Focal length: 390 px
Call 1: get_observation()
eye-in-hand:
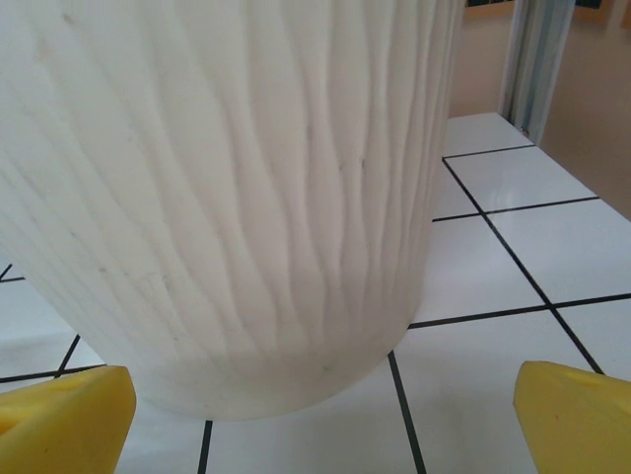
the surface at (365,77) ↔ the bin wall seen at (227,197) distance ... 5.0 cm.
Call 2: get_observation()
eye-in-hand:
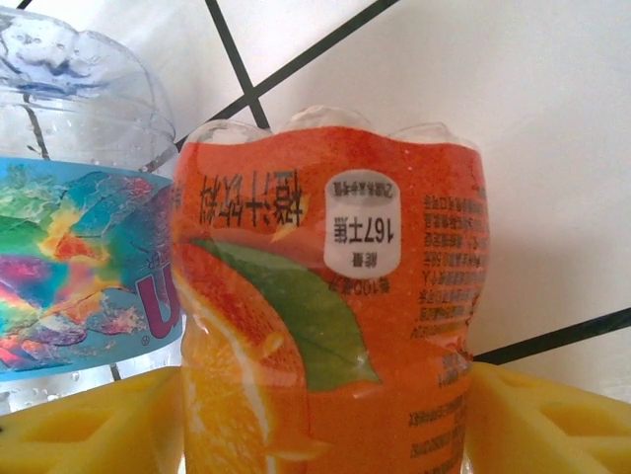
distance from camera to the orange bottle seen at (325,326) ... 5.8 cm.
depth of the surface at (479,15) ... 9.9 cm.
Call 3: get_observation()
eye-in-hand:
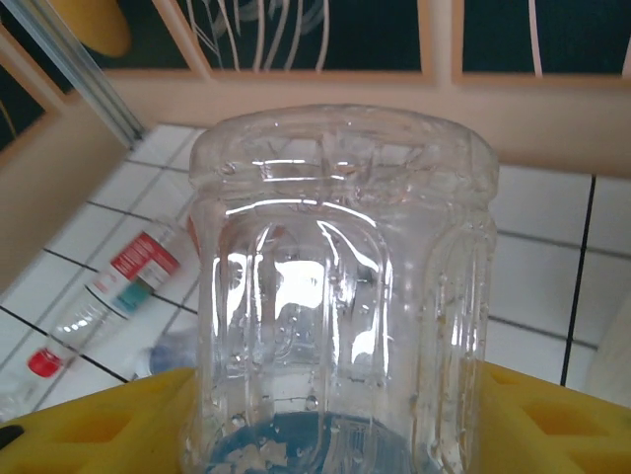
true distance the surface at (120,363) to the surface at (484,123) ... 50.4 cm.
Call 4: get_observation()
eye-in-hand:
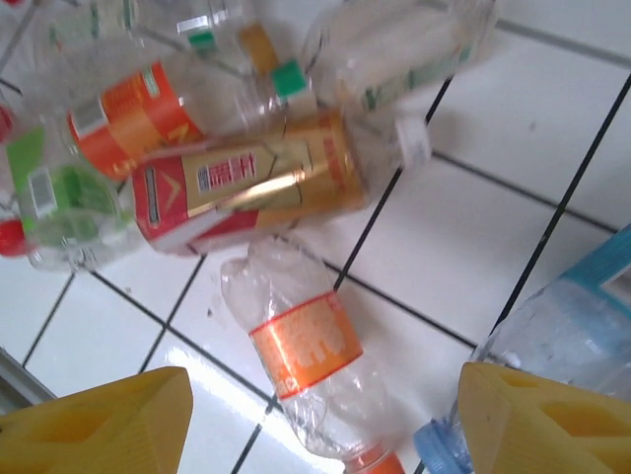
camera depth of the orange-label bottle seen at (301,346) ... 20.6 cm.
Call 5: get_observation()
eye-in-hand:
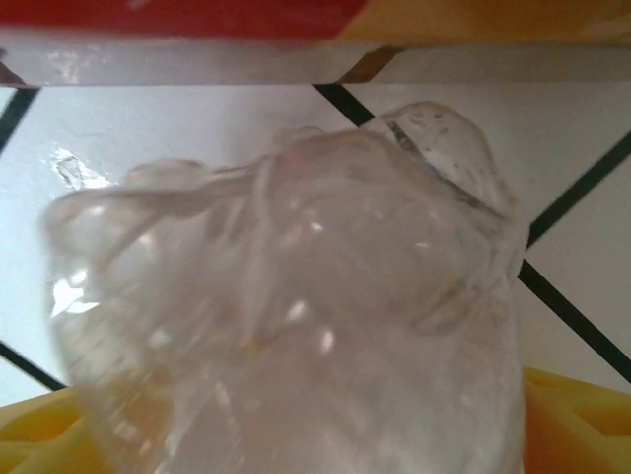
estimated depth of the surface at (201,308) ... 7.4 cm.
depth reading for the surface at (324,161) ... 7.5 cm.
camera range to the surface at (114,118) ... 8.0 cm.
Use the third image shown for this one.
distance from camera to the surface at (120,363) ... 45.0 cm.
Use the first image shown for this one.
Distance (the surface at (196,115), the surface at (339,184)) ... 4.8 cm.
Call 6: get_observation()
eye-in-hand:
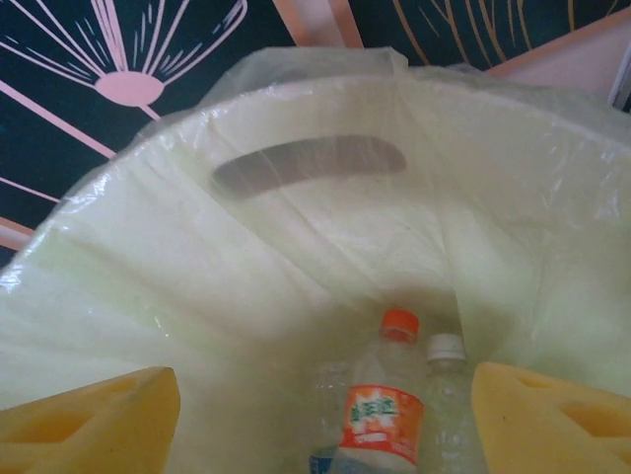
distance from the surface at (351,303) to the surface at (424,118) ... 16.2 cm.
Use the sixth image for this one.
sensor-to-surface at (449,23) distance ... 27.8 cm.
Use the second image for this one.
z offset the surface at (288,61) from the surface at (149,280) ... 2.1 cm.
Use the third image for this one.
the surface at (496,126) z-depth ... 44.2 cm.
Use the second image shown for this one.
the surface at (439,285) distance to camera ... 6.1 cm.
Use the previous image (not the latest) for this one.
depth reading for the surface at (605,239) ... 8.3 cm.
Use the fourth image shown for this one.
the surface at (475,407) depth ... 8.3 cm.
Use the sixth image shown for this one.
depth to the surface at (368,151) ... 15.3 cm.
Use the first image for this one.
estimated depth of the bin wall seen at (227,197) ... 11.1 cm.
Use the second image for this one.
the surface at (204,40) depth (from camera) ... 13.3 cm.
